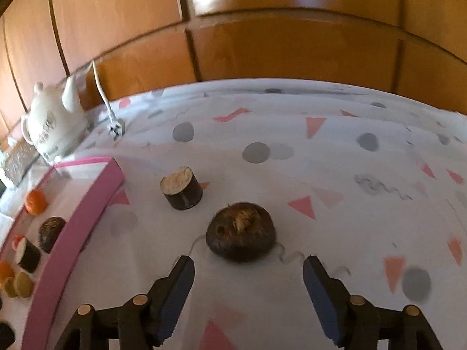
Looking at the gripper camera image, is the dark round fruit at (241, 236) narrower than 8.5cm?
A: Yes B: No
A: Yes
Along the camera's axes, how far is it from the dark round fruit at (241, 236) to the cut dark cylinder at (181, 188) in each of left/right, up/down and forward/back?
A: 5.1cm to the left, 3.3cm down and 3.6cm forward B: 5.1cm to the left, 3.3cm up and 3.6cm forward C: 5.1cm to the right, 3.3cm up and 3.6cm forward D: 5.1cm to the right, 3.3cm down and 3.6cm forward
B: 5.1cm to the left, 3.3cm up and 3.6cm forward
